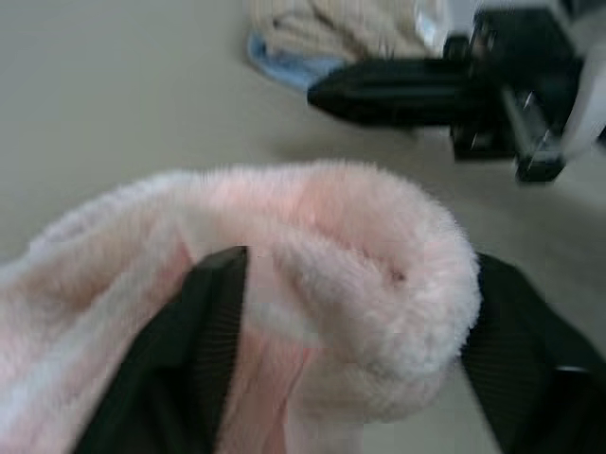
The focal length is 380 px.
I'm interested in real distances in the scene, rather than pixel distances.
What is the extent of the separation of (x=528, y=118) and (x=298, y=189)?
90 millimetres

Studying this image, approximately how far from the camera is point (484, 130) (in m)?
0.17

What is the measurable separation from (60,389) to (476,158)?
18.4 cm

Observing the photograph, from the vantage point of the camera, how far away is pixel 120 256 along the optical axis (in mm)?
104

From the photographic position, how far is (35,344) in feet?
0.32

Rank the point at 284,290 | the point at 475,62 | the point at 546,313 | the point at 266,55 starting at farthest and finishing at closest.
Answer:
the point at 266,55
the point at 475,62
the point at 284,290
the point at 546,313

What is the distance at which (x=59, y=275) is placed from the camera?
0.11 metres

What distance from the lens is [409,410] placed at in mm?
78

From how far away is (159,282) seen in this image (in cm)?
9.5

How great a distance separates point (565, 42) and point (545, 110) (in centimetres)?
2.7

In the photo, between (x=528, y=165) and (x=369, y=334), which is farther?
(x=528, y=165)

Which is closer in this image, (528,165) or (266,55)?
(528,165)

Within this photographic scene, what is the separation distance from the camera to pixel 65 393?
86mm

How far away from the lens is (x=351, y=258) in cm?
8.9

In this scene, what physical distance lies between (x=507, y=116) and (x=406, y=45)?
0.582 ft

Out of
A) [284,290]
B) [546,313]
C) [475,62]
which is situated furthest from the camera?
[475,62]

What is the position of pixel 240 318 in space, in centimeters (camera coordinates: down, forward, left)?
(2.3, 9.5, 1.6)

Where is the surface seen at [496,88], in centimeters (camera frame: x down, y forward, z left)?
(-5.5, 14.6, -7.6)

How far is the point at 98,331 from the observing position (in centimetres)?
9.1

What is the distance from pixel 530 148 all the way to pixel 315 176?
0.08 meters

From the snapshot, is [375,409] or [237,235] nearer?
[375,409]

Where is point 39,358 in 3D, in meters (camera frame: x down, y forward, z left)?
(0.034, 0.094, 0.068)

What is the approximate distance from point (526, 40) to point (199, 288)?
0.493 ft
